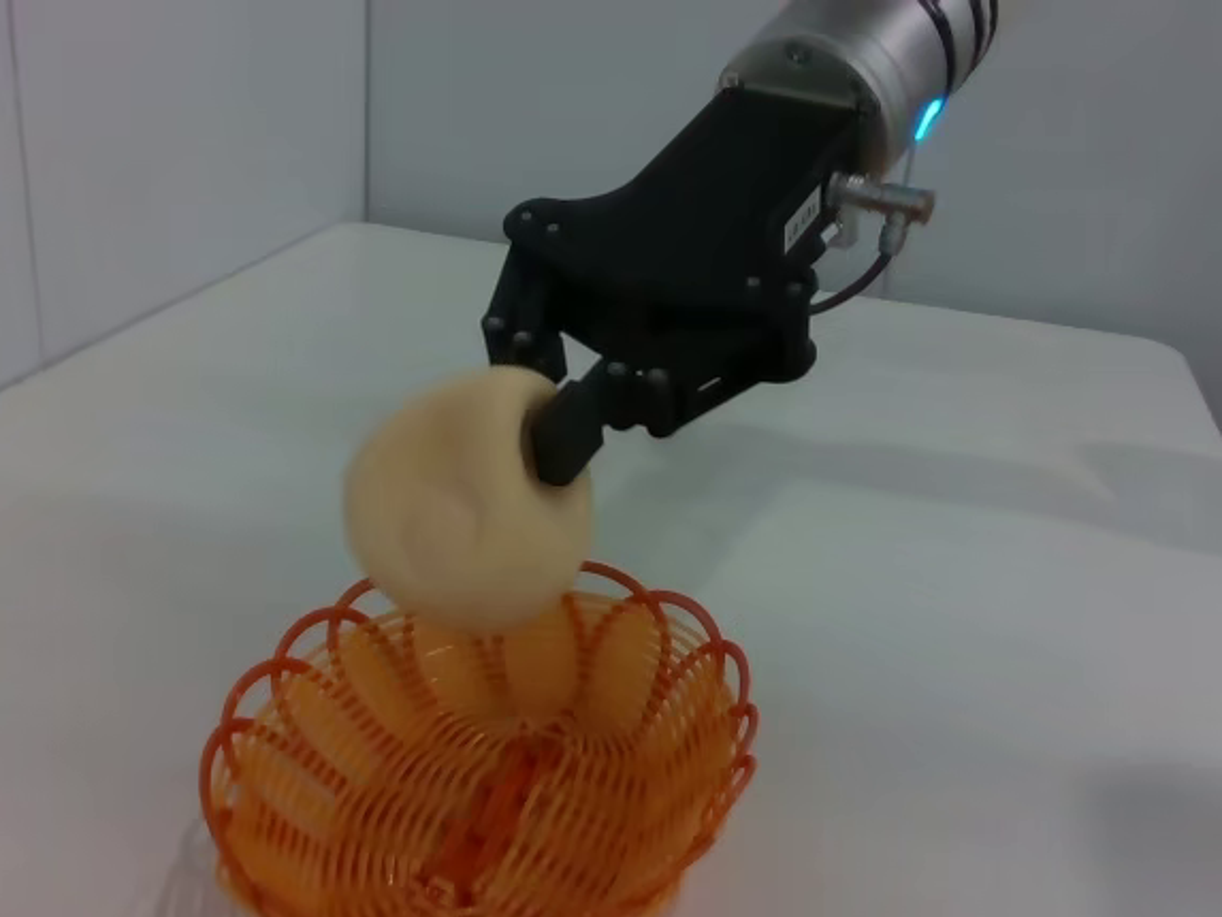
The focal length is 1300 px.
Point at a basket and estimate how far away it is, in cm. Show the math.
Position in the image: (446, 811)
Edges: (205, 815), (753, 769)
Apparent size = sqrt((753 - 205)^2 + (815 - 769)^2) = 550 px
Physical size ≈ 13.5 cm
Distance = focal length * physical size / apparent size = 1300 * 13.5 / 550 = 31.9 cm
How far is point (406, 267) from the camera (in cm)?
84.3
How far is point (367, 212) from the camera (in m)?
0.947
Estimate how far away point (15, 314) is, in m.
0.604
